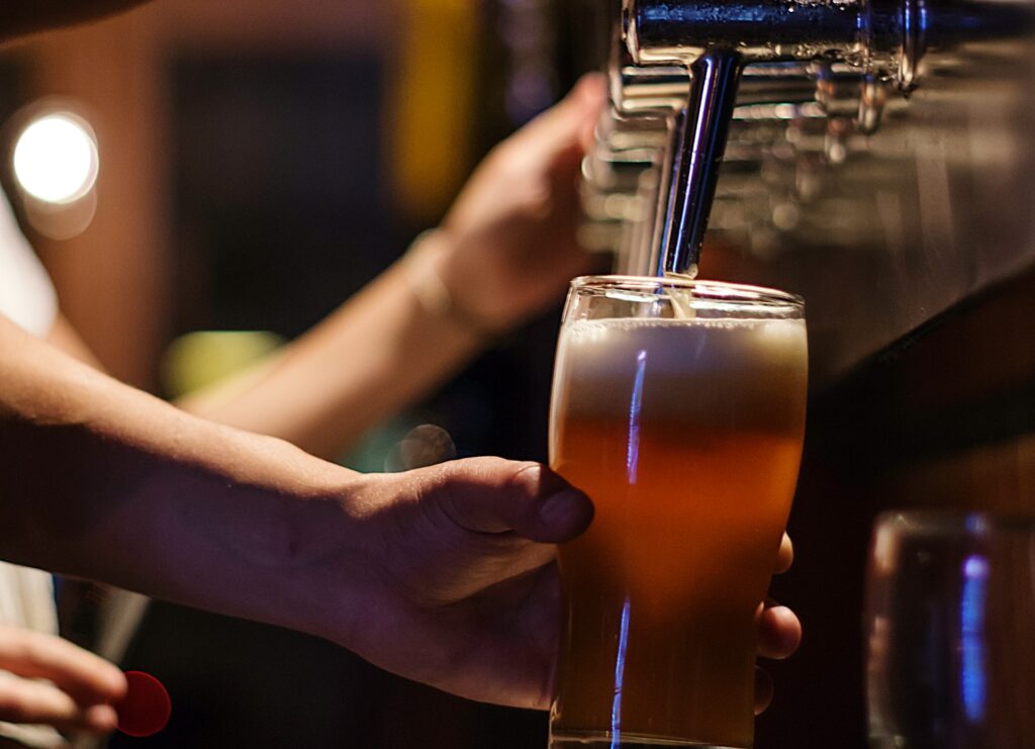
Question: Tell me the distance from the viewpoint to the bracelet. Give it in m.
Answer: 1.113 m

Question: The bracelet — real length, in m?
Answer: 0.065 m

